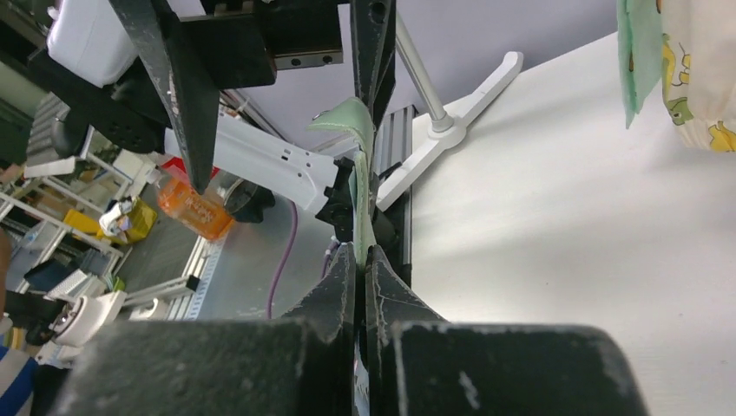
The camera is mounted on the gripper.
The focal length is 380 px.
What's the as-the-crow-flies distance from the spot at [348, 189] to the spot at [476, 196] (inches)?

7.4 in

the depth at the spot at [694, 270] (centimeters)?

34.2 cm

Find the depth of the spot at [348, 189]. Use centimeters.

47.2 cm

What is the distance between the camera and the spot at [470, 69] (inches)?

26.6 in

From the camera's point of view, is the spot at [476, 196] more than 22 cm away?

Yes

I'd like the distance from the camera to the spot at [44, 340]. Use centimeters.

81.9 cm

